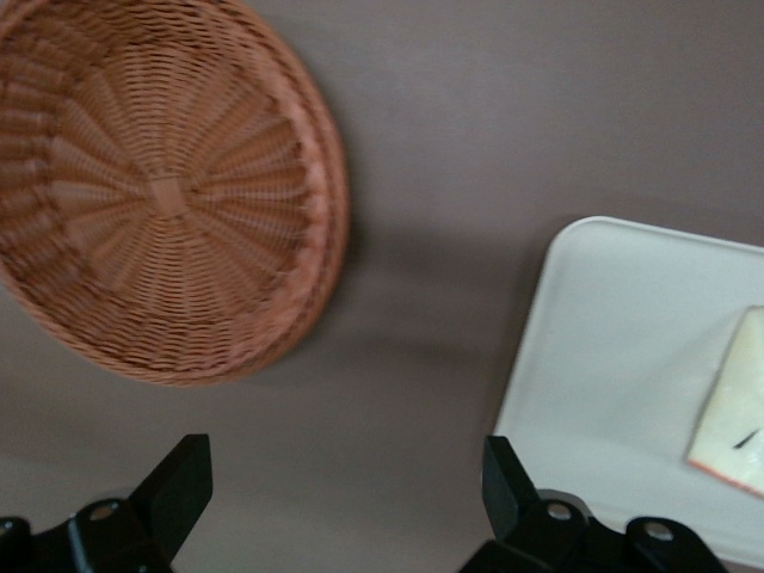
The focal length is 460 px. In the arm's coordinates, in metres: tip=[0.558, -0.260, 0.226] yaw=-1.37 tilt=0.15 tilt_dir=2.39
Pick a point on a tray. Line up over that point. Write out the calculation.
Tray: pixel (621, 346)
Spot straight below the gripper: (402, 288)
Error right in the picture ≈ 0.177 m
Error up in the picture ≈ -0.045 m
Picture right, in the arm's axes = (cos(yaw), sin(yaw)) = (cos(-1.37), sin(-1.37)) = (0.199, -0.980)
Picture up, in the arm's axes = (-sin(yaw), cos(yaw)) = (0.980, 0.199)
Move = error right × picture right + error up × picture up = 0.177 × (0.199, -0.980) + (-0.045) × (0.980, 0.199) = (-0.009, -0.182) m
New position = tip + move = (0.558, -0.260) + (-0.009, -0.182) = (0.549, -0.442) m
Distance to move = √((-0.009)² + (-0.182)²) = 0.182 m
Lined up already (within 0.02 m)? 0.182 ≥ 0.02, so no
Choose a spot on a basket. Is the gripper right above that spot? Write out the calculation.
Basket: pixel (167, 191)
Spot straight below the gripper: (402, 288)
Error right in the picture ≈ -0.186 m
Error up in the picture ≈ 0.079 m
Picture right, in the arm's axes = (cos(yaw), sin(yaw)) = (cos(-1.37), sin(-1.37)) = (0.199, -0.980)
Picture up, in the arm's axes = (-sin(yaw), cos(yaw)) = (0.980, 0.199)
Move = error right × picture right + error up × picture up = -0.186 × (0.199, -0.980) + 0.079 × (0.980, 0.199) = (0.040, 0.198) m
New position = tip + move = (0.558, -0.260) + (0.040, 0.198) = (0.598, -0.062) m
Distance to move = √(0.040² + 0.198²) = 0.202 m
Lined up (within 0.02 m)? 0.202 ≥ 0.02, so no
